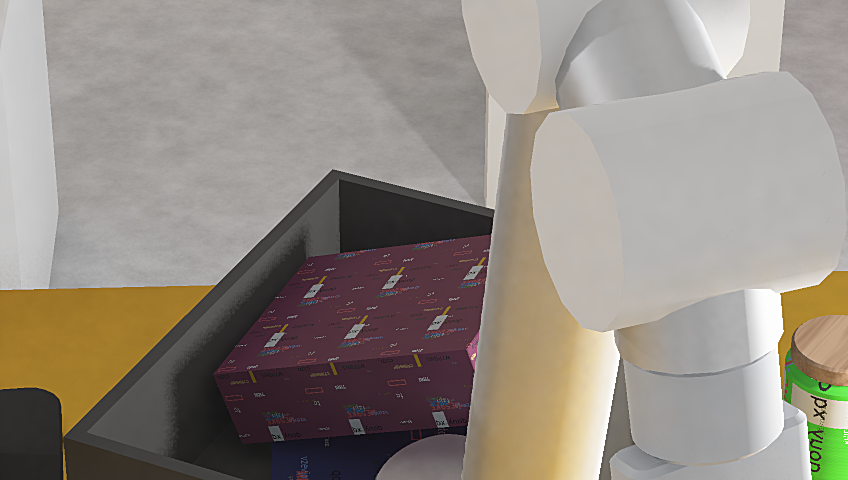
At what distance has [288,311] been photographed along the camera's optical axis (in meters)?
1.998

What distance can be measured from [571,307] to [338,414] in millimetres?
709

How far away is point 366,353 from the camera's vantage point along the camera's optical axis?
6.193 ft

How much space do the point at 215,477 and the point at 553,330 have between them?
426 millimetres

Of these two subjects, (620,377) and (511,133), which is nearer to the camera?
(511,133)

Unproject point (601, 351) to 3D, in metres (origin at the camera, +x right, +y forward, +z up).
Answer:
(0.096, 1.434, -0.060)

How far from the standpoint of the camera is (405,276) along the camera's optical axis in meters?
1.981

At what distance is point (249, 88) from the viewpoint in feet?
13.379

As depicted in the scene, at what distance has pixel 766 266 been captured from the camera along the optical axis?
1.192 m

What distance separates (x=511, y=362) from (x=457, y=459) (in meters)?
0.405

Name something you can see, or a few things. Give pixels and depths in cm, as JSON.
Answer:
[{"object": "box", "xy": [363, 345], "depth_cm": 190.1}]

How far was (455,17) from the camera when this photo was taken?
14.053 feet

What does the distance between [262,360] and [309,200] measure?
0.595ft

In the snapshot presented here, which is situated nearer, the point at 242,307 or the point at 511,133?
the point at 511,133

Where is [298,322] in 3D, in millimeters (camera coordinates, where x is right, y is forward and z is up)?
(-93, 1974, -61)

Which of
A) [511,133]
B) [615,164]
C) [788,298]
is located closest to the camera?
[615,164]

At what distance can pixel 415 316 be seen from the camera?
191.4 centimetres

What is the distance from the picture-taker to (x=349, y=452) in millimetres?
1956
